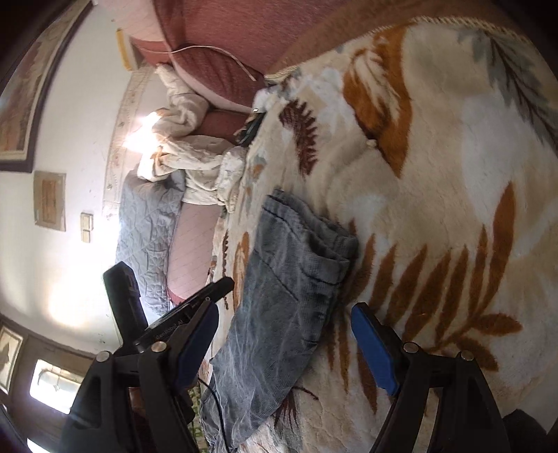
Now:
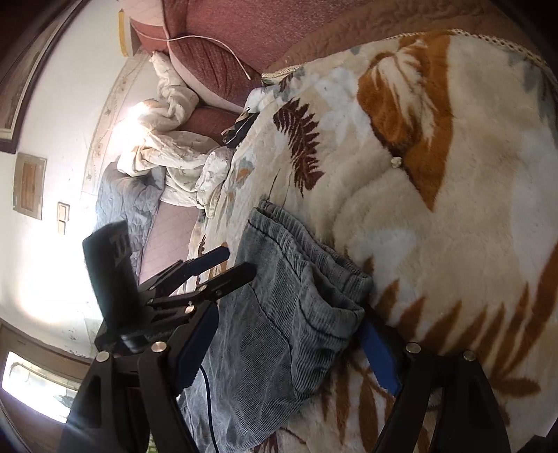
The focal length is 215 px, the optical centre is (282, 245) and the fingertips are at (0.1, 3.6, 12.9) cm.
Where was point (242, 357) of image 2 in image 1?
[262, 323]
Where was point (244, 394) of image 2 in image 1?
[265, 356]
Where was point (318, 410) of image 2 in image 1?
[325, 362]
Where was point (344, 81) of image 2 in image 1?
[332, 79]
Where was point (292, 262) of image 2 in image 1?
[296, 233]
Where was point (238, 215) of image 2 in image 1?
[255, 206]
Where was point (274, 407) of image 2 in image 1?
[287, 360]
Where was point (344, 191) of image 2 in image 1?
[331, 171]
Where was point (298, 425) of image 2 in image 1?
[310, 381]
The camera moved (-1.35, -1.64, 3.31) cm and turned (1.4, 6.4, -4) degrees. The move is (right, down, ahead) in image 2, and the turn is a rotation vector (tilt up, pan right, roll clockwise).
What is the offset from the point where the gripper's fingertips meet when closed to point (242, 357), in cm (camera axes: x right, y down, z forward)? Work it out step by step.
Same point in image 1: (262, 323)
Lens distortion: too large to triangulate
Depth: about 16.5 cm
Right of the camera: about -3.5 cm
Down from the camera: about 9.7 cm
Offset = (right, down, depth) - fingertips = (-3.5, 9.7, 16.5) - (0.1, 3.6, 12.9) = (-3.6, 6.1, 3.6) cm
Would the fingertips close on that exact spot? no
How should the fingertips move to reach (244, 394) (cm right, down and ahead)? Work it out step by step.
Same point in image 1: (265, 356)
Lens distortion: too large to triangulate
Depth: about 14.7 cm
Right of the camera: about -3.2 cm
Down from the camera: about 12.6 cm
Offset = (right, down, depth) - fingertips = (-3.2, 12.6, 14.7) - (0.1, 3.6, 12.9) = (-3.3, 9.0, 1.8) cm
Would the fingertips close on that exact spot? no
